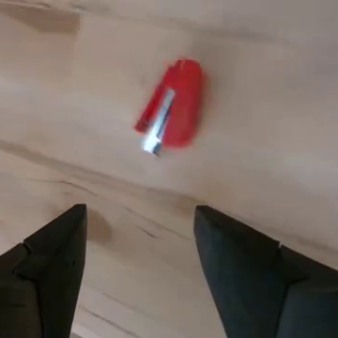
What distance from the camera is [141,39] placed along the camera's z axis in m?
0.156

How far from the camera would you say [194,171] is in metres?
0.153

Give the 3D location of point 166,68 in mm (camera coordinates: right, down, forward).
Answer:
(-2, -50, 153)

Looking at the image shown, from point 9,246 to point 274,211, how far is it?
15.3 centimetres

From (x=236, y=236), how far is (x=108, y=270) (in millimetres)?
102

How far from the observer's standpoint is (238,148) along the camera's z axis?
0.485ft

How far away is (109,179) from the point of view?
162 millimetres

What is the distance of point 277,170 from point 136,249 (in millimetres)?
79

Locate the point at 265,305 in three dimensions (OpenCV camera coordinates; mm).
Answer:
(21, 30, 70)

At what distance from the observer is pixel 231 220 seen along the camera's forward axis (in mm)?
97

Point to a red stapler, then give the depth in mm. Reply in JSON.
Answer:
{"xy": [173, 119], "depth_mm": 143}

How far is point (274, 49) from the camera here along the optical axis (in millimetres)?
143

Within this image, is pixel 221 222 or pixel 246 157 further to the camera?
pixel 246 157

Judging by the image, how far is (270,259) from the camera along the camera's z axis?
72 mm

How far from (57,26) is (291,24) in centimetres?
11.9

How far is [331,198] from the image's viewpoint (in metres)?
0.141

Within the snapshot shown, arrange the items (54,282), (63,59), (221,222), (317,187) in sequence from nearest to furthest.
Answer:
(54,282) < (221,222) < (317,187) < (63,59)

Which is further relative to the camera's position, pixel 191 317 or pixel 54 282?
pixel 191 317
